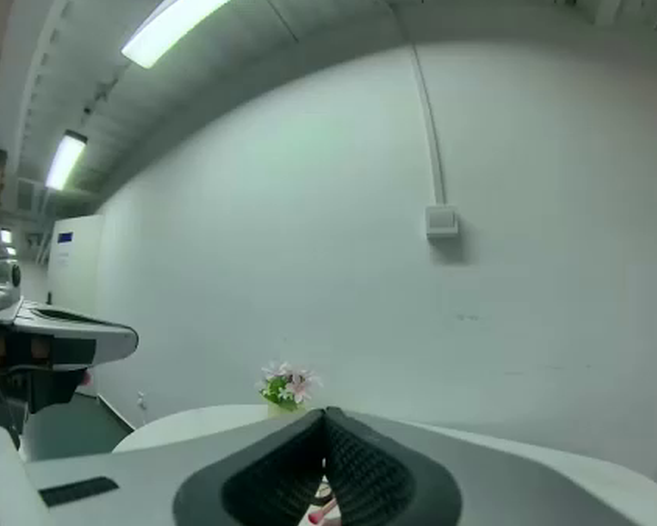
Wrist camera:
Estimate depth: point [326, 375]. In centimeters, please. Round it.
70cm.
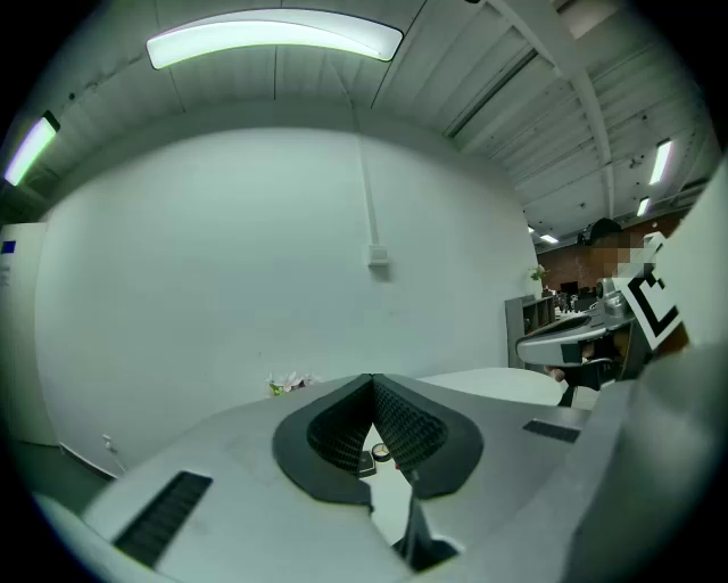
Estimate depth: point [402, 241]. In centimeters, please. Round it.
83cm.
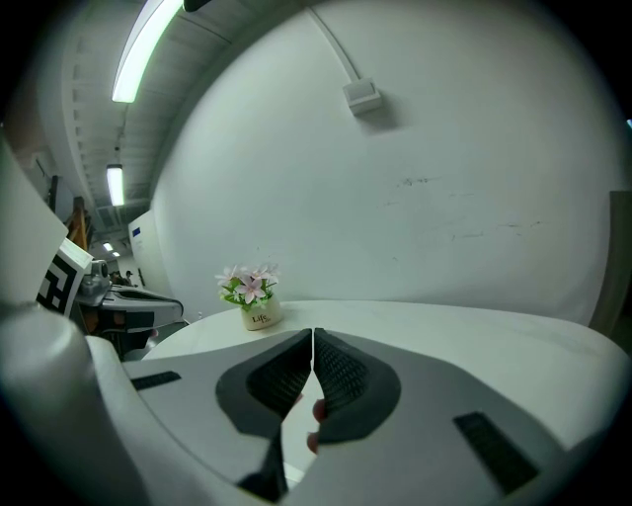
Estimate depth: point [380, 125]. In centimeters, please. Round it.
30cm.
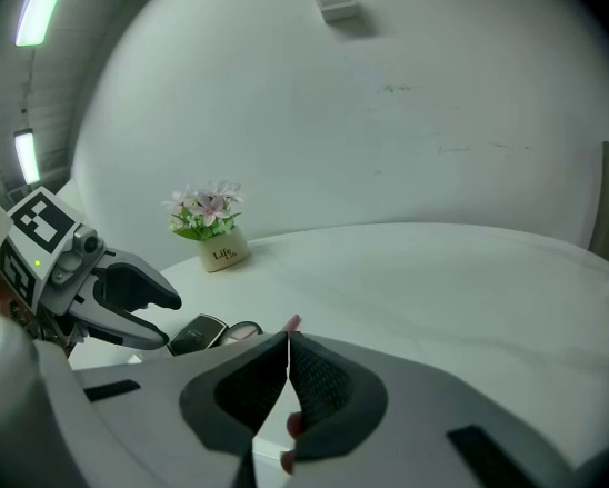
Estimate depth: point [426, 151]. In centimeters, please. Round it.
32cm.
